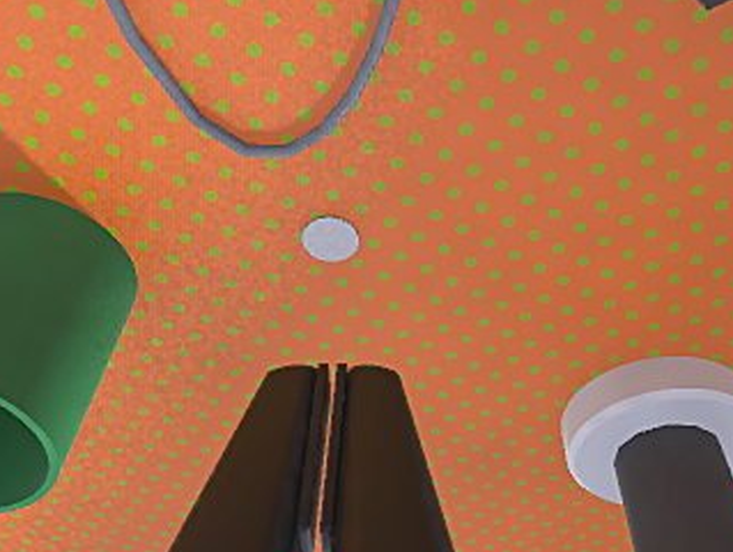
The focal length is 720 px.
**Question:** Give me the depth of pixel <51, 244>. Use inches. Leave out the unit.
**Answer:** 10.3

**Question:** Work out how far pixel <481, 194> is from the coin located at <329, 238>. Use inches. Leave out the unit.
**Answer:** 2.4

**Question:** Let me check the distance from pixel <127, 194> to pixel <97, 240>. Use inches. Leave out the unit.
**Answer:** 0.8

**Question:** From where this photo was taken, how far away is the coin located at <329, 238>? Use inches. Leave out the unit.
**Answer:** 10.9

